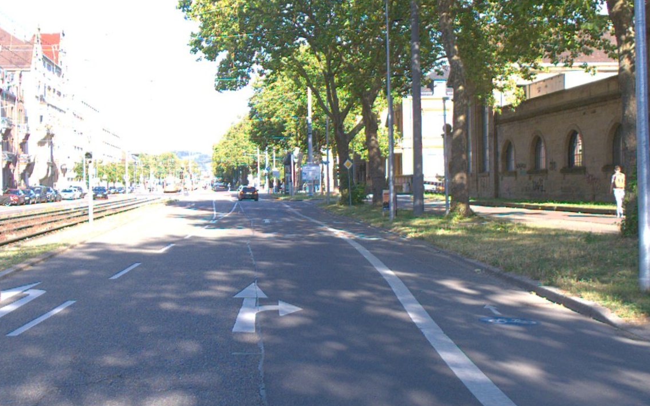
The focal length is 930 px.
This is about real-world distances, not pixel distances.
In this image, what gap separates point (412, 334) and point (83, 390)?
4436 mm

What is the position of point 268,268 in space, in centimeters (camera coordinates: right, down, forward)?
(-113, 123, 1847)

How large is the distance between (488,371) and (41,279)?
10.1 m

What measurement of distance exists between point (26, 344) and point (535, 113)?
4559 centimetres

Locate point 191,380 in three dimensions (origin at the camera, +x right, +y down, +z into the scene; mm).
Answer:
(-1088, 1381, 7562)

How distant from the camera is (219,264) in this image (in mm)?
19226

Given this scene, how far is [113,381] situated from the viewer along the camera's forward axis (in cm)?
754

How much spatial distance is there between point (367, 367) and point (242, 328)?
256 cm

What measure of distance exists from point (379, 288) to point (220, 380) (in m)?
7.55

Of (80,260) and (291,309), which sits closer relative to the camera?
(291,309)

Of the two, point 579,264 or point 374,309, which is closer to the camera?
point 374,309

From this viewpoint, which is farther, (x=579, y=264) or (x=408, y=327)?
(x=579, y=264)

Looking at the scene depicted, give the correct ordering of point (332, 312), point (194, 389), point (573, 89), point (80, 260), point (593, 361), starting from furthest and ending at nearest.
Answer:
point (573, 89), point (80, 260), point (332, 312), point (593, 361), point (194, 389)

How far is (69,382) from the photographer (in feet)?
24.6

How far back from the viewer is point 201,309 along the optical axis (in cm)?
1217

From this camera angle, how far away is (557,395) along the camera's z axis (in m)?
7.51

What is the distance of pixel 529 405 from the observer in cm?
699

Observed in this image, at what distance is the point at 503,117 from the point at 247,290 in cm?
4528

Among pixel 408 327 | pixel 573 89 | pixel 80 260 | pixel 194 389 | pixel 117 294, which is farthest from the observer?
pixel 573 89

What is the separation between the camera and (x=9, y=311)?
464 inches

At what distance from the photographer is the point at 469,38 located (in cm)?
4727

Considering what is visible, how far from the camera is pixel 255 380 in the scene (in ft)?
25.0

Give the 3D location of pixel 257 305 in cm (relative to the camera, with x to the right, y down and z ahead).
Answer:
(-92, 134, 1273)
